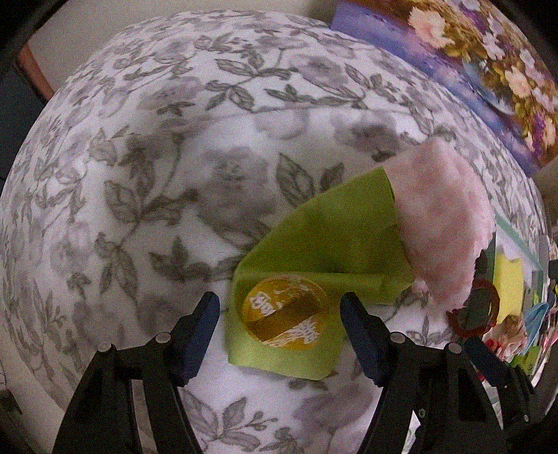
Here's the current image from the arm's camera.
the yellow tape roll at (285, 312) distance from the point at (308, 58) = 27.4 centimetres
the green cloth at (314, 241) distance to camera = 12.6 centimetres
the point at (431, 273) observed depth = 10.3 centimetres
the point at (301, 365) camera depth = 12.6 centimetres
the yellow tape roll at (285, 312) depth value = 11.4 centimetres
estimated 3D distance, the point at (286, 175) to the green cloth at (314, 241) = 5.9 centimetres
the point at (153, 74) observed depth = 16.9 centimetres
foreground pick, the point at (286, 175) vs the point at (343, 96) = the point at (286, 175)
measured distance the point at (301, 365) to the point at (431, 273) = 10.2 centimetres
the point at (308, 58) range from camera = 18.9 centimetres
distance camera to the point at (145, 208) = 14.1 centimetres
